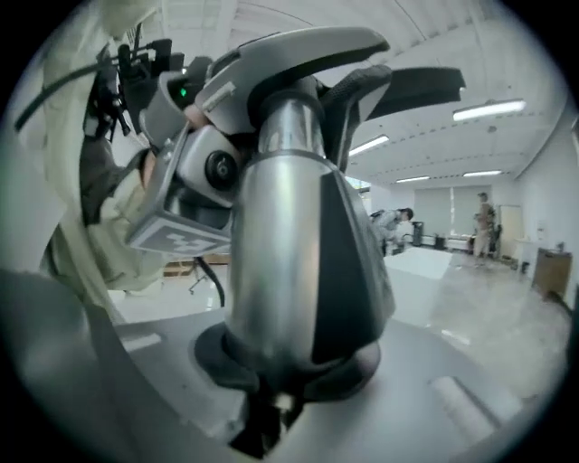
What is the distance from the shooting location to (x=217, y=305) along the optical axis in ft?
4.674

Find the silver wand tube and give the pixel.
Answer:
(289, 245)
